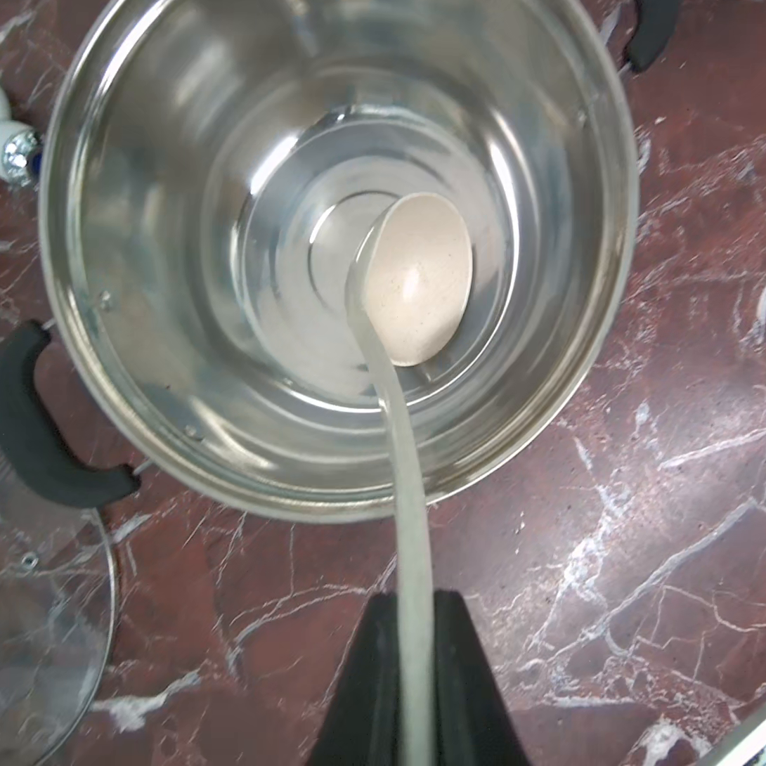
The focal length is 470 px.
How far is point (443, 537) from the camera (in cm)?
30.8
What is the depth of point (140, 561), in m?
0.320
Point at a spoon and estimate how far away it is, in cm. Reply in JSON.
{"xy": [407, 289], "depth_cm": 25.9}
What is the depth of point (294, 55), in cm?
26.1
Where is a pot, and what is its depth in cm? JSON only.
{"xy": [313, 70], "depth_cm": 27.3}
